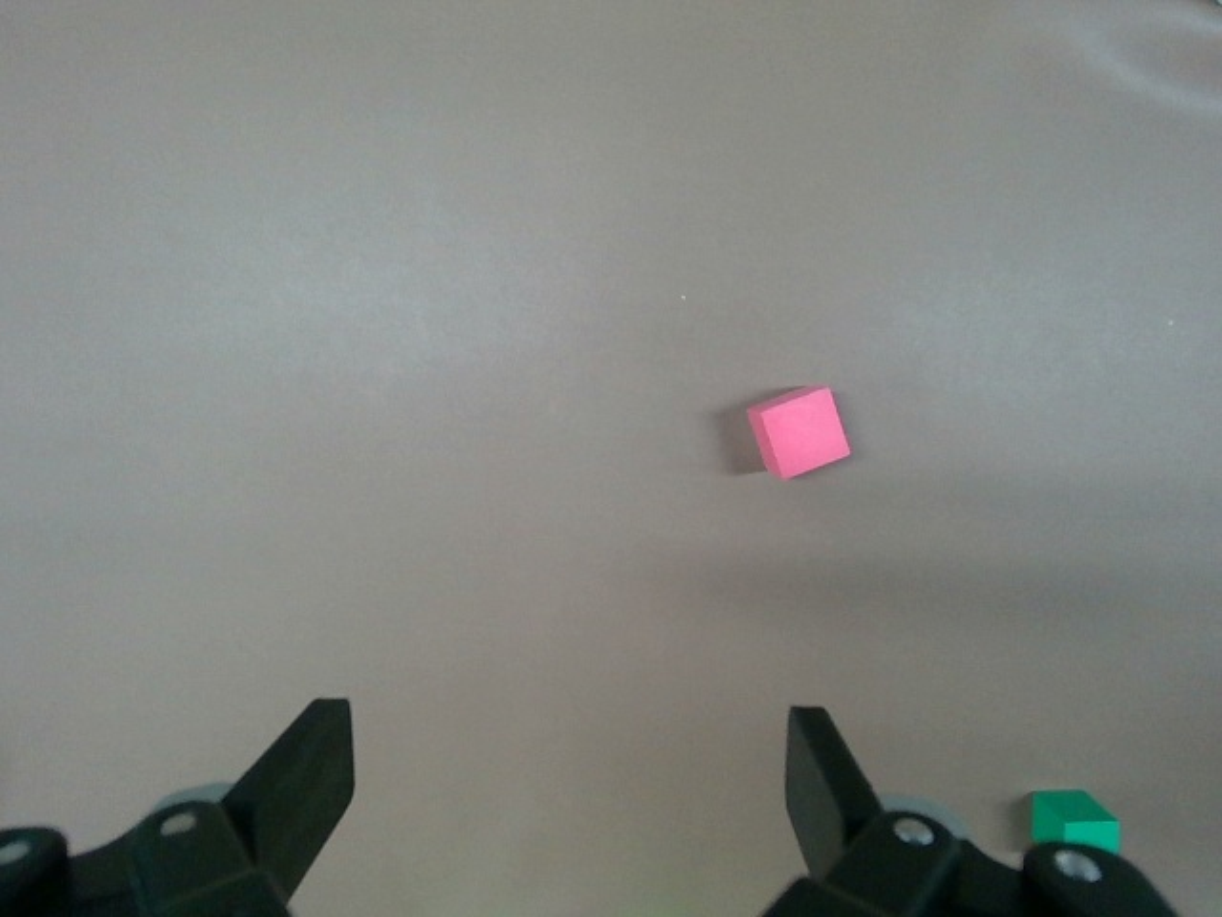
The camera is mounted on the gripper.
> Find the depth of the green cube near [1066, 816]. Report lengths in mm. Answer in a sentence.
From the viewpoint of this photo, the green cube near [1066, 816] is 663 mm away.
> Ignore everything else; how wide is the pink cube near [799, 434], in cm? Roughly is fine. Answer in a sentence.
To grasp the pink cube near [799, 434], the gripper must open about 7 cm.
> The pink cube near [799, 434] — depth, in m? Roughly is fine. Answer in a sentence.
The pink cube near [799, 434] lies at roughly 0.60 m from the camera.
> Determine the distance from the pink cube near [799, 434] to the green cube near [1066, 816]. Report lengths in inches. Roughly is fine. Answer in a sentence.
The vector from the pink cube near [799, 434] to the green cube near [1066, 816] has a length of 17 in.
